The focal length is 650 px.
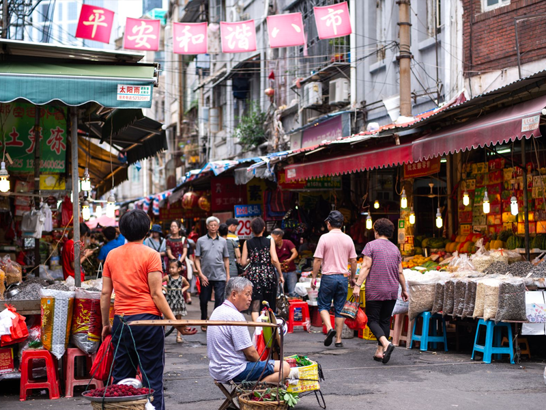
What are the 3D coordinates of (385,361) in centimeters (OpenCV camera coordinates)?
(141, 194, 809)

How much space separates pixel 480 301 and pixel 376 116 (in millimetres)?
9412

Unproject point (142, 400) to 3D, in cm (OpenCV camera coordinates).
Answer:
(-94, 141, 475)

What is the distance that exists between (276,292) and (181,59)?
3057cm

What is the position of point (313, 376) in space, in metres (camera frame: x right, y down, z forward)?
(0.35, 1.49, 5.67)

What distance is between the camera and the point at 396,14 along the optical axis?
16.2 meters

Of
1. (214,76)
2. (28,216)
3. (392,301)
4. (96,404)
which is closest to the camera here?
(96,404)

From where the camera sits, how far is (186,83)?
39581mm

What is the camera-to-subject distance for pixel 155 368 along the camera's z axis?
5344 millimetres

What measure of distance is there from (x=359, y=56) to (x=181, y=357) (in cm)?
1141

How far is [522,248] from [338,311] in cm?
351

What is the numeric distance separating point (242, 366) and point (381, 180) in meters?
10.7

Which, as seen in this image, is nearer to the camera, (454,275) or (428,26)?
(454,275)

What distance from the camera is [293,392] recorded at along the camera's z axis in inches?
217

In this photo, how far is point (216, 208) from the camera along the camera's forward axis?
19.3 m

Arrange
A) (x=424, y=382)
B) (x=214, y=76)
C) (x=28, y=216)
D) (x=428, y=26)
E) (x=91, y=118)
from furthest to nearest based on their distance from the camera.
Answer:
1. (x=214, y=76)
2. (x=428, y=26)
3. (x=28, y=216)
4. (x=91, y=118)
5. (x=424, y=382)

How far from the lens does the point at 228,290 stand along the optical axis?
5552mm

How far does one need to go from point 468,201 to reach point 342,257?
12.2ft

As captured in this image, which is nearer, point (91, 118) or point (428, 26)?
point (91, 118)

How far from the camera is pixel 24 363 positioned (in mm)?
6759

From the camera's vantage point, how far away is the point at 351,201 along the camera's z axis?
1626cm

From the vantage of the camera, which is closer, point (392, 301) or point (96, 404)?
point (96, 404)

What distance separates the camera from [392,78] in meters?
16.2
